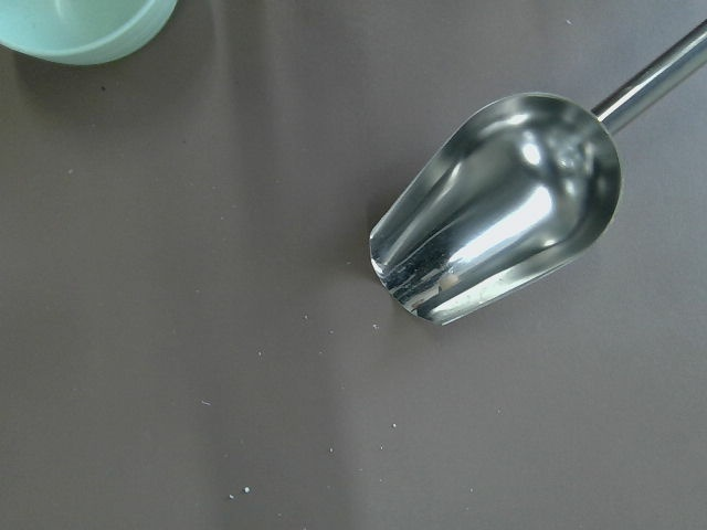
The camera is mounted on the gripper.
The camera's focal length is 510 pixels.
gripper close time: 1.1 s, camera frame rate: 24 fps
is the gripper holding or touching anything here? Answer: nothing that can be seen
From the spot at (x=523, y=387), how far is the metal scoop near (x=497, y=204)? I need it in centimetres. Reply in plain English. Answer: They're about 11.4 cm apart.
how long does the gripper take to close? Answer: the gripper takes 1.1 s to close.
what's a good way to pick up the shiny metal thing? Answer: grip it by its straight handle and keep clear of the thin front edge.
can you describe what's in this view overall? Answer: a shiny, empty metal scoop lies on a plain grey-brown surface, with its handle running out of the frame at the upper right. part of a pale turquoise, rounded container shows in the top left corner. a few tiny light crumbs or specks are scattered over the surface.
